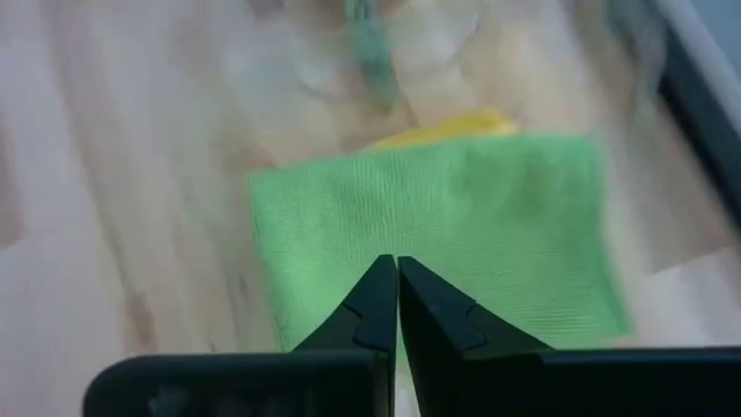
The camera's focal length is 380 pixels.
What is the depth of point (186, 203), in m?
0.250
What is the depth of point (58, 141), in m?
0.268
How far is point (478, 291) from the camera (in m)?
0.168
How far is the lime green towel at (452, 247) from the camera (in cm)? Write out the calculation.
Real span ≈ 14.5 cm
Opposite edges: (264, 261), (601, 237)
Span in pixels = √((601 − 264)² + (261 − 237)²) = 338 px
Depth = focal length × real span ÷ span in pixels = 380 × 14.5 ÷ 338 = 16.3 cm
